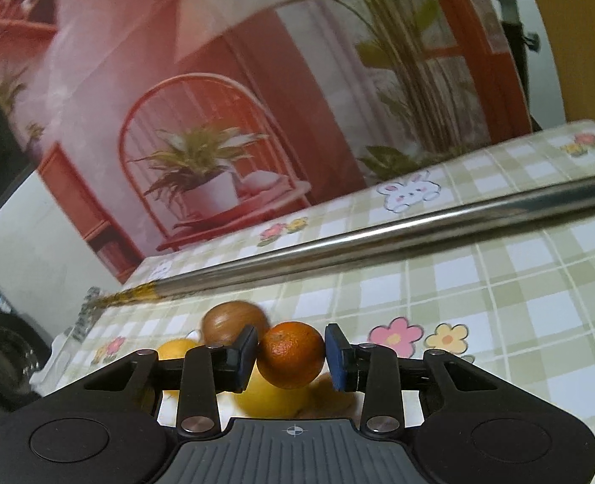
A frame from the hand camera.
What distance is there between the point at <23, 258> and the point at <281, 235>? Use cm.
About 144.9 cm.
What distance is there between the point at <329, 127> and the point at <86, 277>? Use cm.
About 129.7 cm.
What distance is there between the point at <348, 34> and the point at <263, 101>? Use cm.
About 21.3 cm.
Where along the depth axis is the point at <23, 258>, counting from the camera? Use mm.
About 1095 mm.
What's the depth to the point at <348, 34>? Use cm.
About 47.9 cm.
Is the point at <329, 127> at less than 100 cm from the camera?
Yep.
